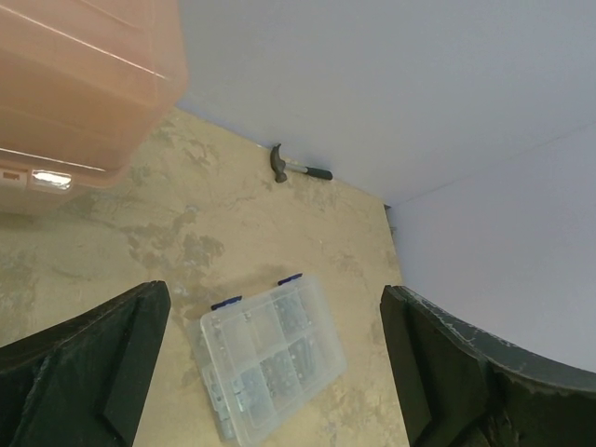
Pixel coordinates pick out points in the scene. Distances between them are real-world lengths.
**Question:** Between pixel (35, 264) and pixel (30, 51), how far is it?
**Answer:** 21.0 cm

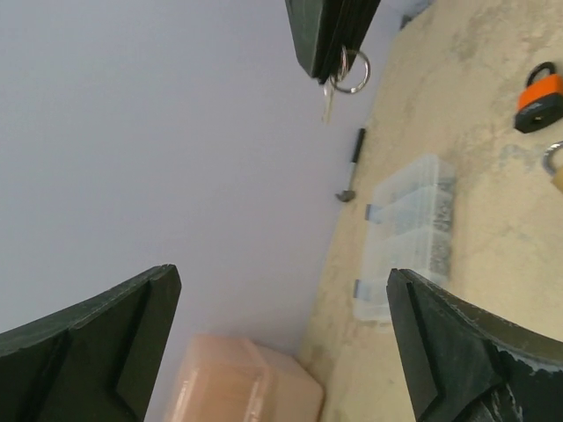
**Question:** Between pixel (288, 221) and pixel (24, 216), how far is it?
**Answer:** 46.1 cm

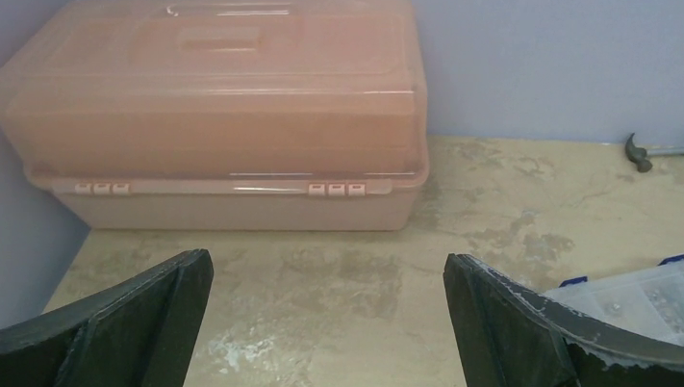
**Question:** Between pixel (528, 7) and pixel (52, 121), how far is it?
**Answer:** 51.6 cm

